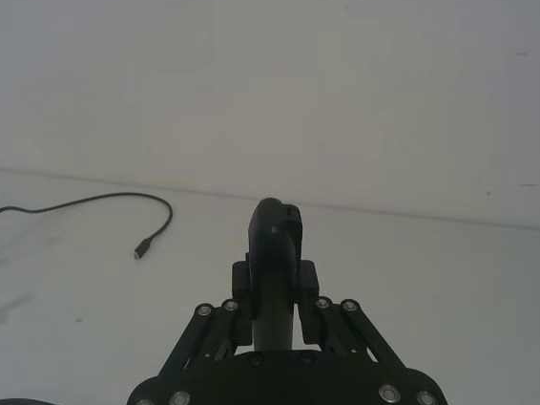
Say the depth of the point at (x=484, y=83). Measure in millimeters. A rough figure will do.
About 506 millimetres.

Find the distance between the point at (x=43, y=246) and the camera. Measure in millimeters. A rough figure will do.
About 482 millimetres.

I'd like to know the distance between the point at (x=484, y=83) and the point at (x=337, y=309). Measure in millimeters. A rough figure will do.
About 485 millimetres.

